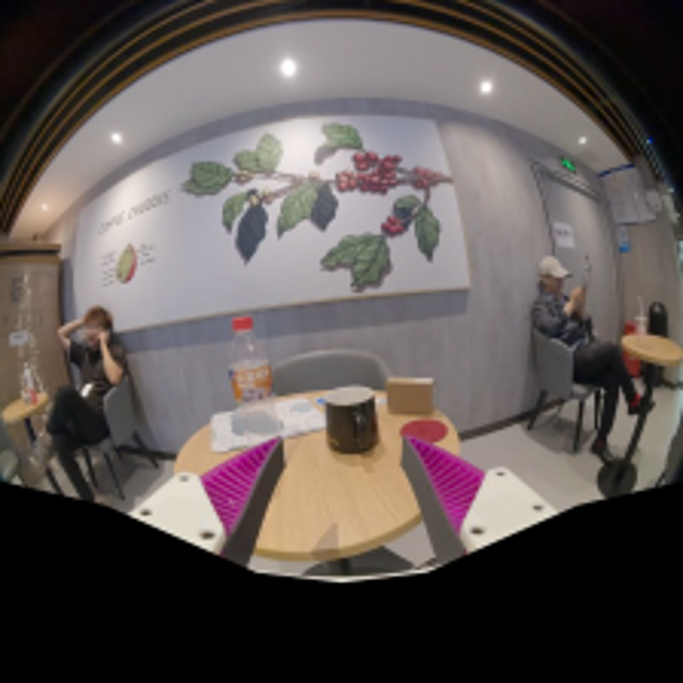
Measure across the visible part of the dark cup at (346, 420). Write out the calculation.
Physical span ≈ 8.2 cm
Edges: (327, 420), (376, 420)
Apparent span = 376 − 327 = 49 px
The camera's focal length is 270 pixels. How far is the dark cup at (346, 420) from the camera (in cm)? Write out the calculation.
Distance = focal length × physical span / apparent span = 270 × 8.2 / 49 = 45.2 cm
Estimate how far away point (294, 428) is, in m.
0.544
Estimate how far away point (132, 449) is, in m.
1.555
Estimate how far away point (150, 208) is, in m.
1.243
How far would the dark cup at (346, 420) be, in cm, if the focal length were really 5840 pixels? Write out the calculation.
Distance = focal length × physical span / apparent span = 5840 × 8.2 / 49 = 977.3 cm
